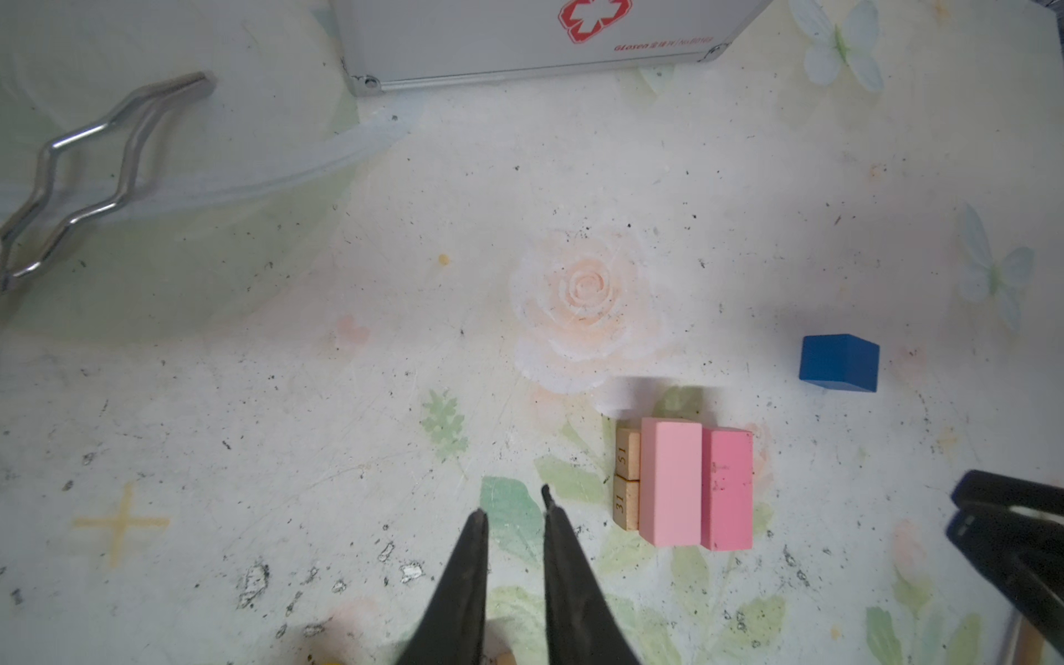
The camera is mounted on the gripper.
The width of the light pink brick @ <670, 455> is 0.033 m.
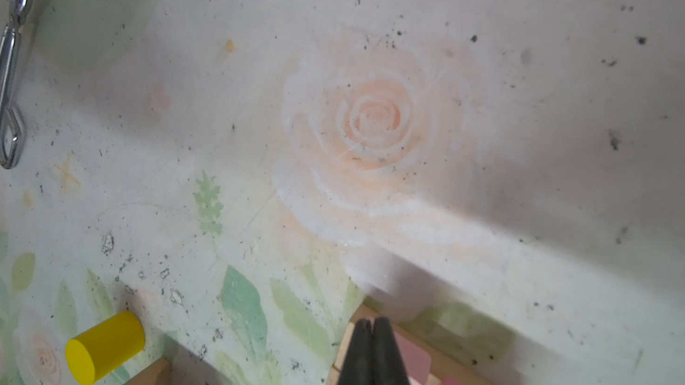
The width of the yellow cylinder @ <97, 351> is 0.029 m.
